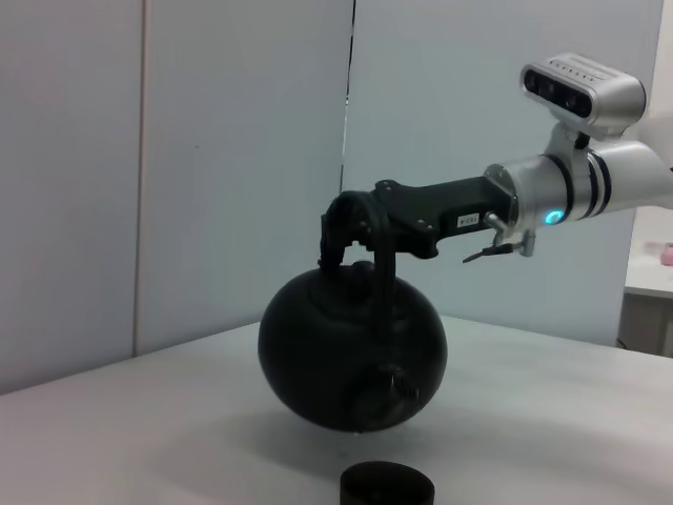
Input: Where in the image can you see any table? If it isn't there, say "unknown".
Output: 127,421
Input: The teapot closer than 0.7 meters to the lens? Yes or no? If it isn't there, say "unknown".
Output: yes
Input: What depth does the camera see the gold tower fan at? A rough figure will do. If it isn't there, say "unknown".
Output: unknown
